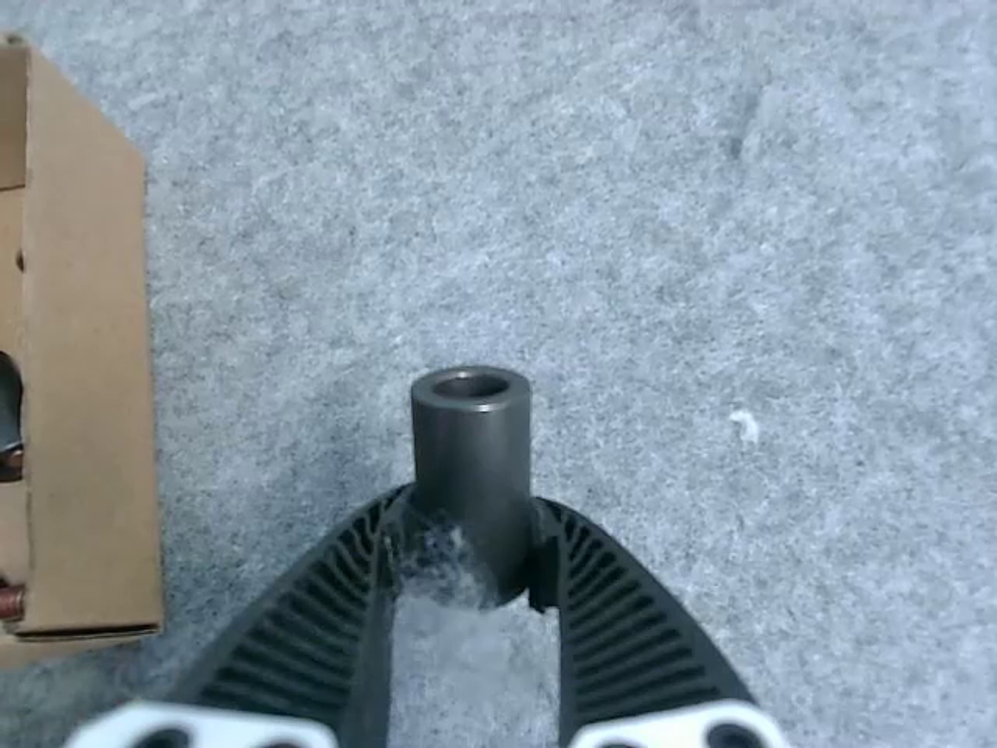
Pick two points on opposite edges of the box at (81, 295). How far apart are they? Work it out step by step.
Actual size ~ 14.2 cm
Endpoints: (81, 97), (81, 649)
Size in the image = 649 - 97 = 552 px
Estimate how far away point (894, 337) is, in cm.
18.1
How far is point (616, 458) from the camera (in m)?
0.180
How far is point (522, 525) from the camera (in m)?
0.117
